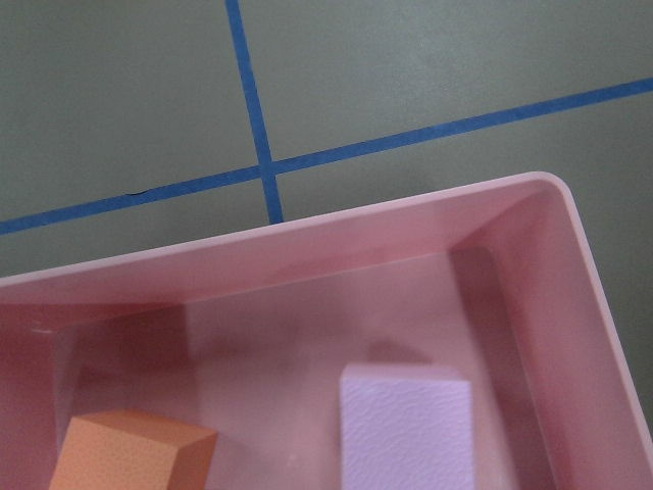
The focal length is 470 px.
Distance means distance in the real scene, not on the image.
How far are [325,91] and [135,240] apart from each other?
6.99 inches

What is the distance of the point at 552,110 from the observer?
13.26 inches

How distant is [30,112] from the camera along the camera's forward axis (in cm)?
36.7

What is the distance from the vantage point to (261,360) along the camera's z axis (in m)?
0.308

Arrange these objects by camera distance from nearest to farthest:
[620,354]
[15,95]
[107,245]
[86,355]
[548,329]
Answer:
[620,354]
[548,329]
[86,355]
[107,245]
[15,95]

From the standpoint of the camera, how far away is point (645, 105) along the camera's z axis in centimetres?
33.2

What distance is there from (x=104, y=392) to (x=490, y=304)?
0.853 feet

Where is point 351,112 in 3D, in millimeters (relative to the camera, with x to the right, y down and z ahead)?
(18, -96, 348)

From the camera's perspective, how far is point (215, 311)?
318 millimetres

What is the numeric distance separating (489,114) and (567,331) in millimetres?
172

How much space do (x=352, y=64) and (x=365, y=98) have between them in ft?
0.099

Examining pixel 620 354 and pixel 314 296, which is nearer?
pixel 620 354

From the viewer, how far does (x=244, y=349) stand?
311 millimetres

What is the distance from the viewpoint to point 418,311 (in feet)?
1.011

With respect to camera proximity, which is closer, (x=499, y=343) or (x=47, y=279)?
(x=47, y=279)

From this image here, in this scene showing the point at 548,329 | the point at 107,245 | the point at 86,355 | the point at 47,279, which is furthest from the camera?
the point at 107,245

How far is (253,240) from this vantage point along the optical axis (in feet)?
0.746

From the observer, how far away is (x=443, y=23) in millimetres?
358

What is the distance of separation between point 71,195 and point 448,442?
12.05 inches

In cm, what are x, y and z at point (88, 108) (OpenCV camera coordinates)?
(-18.5, -10.4, 36.4)

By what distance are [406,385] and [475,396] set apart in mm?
86

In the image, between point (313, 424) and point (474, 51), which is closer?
point (313, 424)

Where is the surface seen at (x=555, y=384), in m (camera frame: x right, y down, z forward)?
(0.127, 0.078, 0.260)
